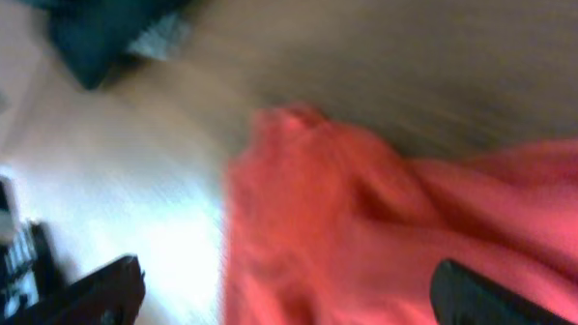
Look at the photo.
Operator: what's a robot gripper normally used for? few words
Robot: grasping and holding objects
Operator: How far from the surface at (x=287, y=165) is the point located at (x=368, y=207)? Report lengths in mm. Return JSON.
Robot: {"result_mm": 67}
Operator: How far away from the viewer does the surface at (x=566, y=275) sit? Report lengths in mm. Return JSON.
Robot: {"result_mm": 126}
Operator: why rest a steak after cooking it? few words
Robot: so it keeps its juices
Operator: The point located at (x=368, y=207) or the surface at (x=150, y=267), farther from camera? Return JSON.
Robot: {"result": "surface at (x=150, y=267)"}
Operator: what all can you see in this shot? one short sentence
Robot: A crumpled red cloth on a brownish-grey surface, with blurry dark things at the left and dark gripper tips along the bottom.
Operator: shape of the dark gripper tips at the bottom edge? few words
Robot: rounded, blunt ends
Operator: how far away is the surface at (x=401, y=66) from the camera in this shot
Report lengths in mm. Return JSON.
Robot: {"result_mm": 194}
